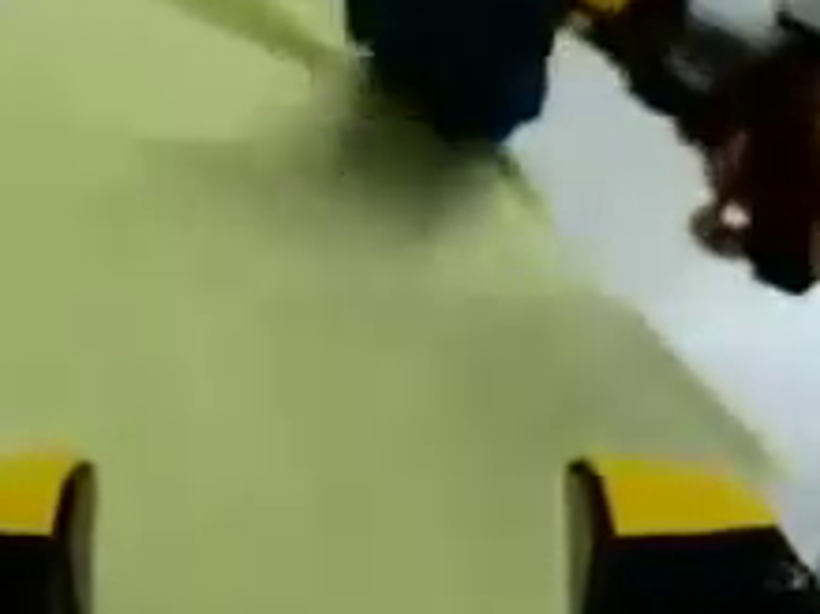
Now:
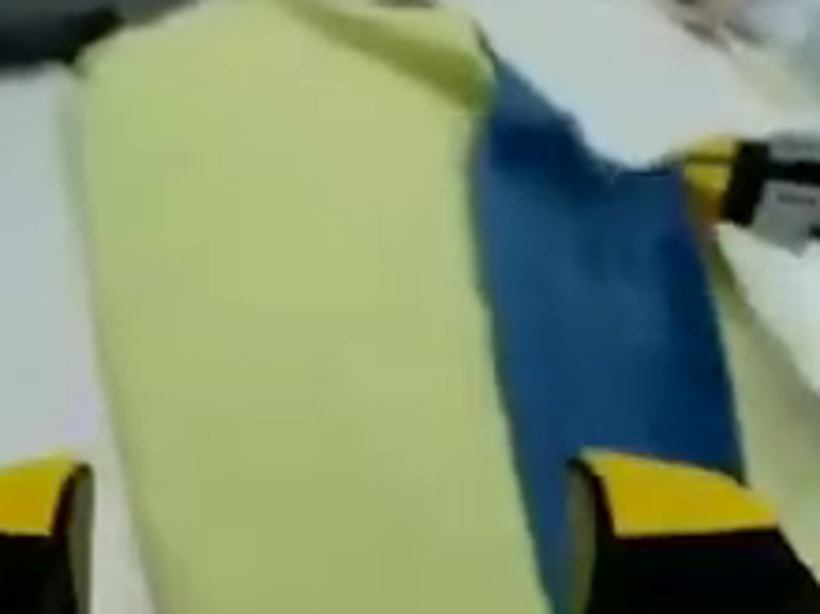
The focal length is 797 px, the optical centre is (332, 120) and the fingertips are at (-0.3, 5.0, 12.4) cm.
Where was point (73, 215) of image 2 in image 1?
out of view
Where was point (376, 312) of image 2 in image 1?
[180, 282]
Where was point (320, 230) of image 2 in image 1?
[121, 195]
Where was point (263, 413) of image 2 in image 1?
[48, 394]
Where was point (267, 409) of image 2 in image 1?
[52, 390]
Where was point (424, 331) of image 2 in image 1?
[234, 301]
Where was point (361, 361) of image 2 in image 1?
[161, 336]
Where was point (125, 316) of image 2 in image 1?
out of view
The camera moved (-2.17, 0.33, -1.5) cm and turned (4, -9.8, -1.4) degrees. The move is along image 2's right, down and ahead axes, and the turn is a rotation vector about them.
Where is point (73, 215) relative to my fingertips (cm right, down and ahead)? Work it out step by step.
In image 1: out of view, so can't triangulate
Estimated depth ≈ 22.9 cm
Right of the camera ≈ -7.8 cm
Down from the camera ≈ 2.8 cm
From the fingertips = (right, down, depth) − fingertips = (-7.8, 2.8, 22.9) − (-0.3, 5.0, 12.4) = (-7.5, -2.2, 10.5) cm
Would closing now pinch that exact spot? no
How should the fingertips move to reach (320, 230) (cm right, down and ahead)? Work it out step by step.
In image 1: (121, 195)
Lens distortion: too large to triangulate
Estimated depth ≈ 28.2 cm
Right of the camera = (x − centre x) × depth / focal length = (320 − 332) × 28.2 / 797 = -0.4 cm
Down from the camera = (y − centre y) × depth / focal length = (230 − 120) × 28.2 / 797 = 3.9 cm
From the fingertips = (right, down, depth) − fingertips = (-0.4, 3.9, 28.2) − (-0.3, 5.0, 12.4) = (-0.1, -1.1, 15.8) cm
Would closing now pinch that exact spot? no
